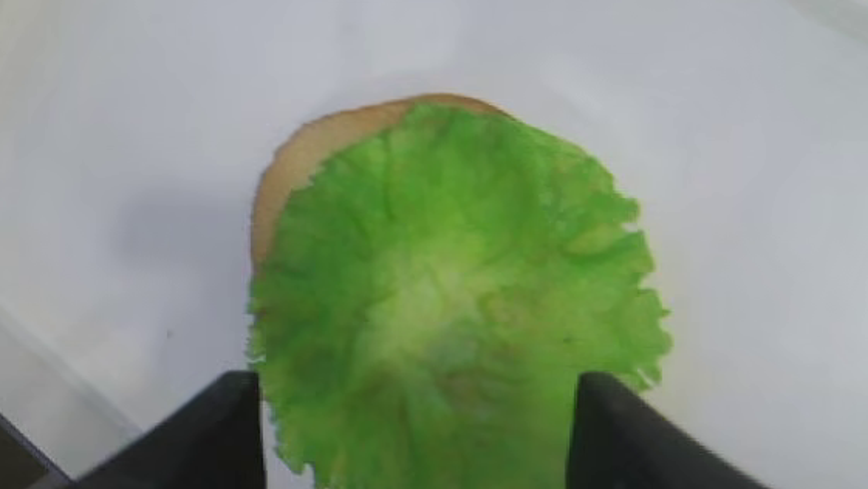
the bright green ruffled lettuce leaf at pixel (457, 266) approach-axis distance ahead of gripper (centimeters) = 8.9
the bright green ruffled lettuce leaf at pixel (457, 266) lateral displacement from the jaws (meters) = right: 0.012
